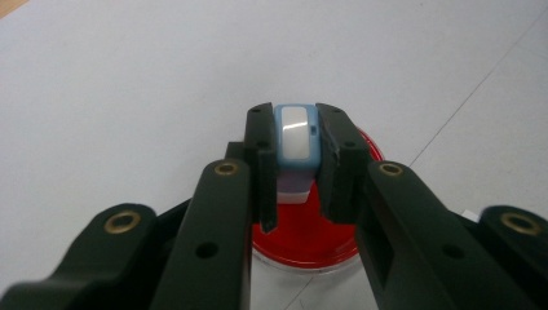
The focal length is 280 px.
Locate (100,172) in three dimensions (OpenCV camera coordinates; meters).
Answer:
(-0.099, 0.010, 0.159)

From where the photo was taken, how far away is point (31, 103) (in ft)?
0.60

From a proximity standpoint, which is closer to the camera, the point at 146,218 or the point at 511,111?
the point at 146,218

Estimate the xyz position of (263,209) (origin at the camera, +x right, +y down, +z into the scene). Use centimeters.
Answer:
(-0.3, 1.7, 8.8)

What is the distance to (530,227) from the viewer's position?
61 millimetres

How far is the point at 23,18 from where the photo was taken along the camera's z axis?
8.46 inches

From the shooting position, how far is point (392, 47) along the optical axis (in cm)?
17.3

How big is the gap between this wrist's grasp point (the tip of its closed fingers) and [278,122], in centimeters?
0.9

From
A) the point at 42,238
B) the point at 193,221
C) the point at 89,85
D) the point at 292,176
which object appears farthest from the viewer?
the point at 89,85

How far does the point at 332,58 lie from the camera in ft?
0.57

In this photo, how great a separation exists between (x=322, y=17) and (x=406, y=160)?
0.363 ft

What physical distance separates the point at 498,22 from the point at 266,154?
0.19 m

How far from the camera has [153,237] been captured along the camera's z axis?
0.202ft

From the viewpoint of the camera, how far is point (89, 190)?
0.15 metres

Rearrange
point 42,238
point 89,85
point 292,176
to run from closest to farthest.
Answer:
1. point 292,176
2. point 42,238
3. point 89,85

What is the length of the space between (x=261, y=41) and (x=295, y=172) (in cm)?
11.8

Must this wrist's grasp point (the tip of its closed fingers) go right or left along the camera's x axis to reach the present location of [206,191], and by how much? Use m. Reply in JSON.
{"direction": "left", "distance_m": 0.021}

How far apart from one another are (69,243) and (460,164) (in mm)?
206

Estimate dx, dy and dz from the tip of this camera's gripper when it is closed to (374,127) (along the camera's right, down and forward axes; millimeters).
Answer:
(50, -11, 46)

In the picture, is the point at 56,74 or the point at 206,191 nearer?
the point at 206,191

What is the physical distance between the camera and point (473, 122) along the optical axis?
15.0 centimetres

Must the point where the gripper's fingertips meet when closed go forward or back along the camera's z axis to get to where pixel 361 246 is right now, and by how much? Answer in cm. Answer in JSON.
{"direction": "back", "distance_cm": 2.4}

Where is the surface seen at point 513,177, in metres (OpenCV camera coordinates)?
(0.118, 0.011, 0.137)

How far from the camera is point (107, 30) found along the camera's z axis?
202mm

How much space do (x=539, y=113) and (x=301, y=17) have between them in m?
0.15

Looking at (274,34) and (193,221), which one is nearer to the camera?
(193,221)

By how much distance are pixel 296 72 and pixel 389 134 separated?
66 millimetres
